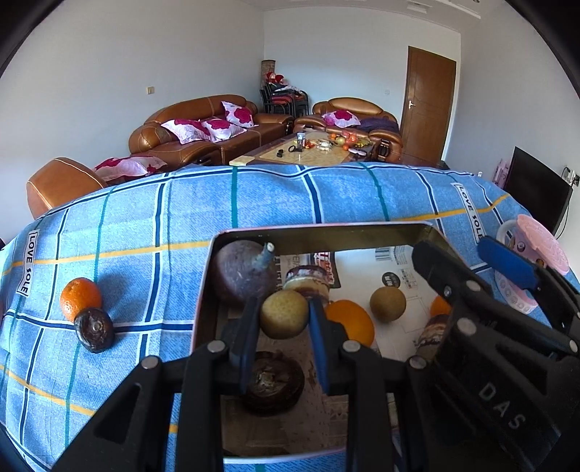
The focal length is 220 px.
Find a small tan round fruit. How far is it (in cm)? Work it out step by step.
Location: (285, 310)
Endpoints: (284, 289), (284, 338)
Apparent size = 338 − 289 = 49 px
True size ≈ 2.5 cm
Depth = focal length × true size ÷ apparent size = 220 × 2.5 ÷ 49 = 11.2 cm
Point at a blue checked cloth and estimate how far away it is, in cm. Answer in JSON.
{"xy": [140, 238], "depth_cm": 18.9}
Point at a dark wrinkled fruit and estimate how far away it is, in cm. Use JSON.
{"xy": [101, 335], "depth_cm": 11.8}
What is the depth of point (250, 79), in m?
3.041
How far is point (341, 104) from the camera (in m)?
2.969
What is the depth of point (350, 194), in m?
0.221
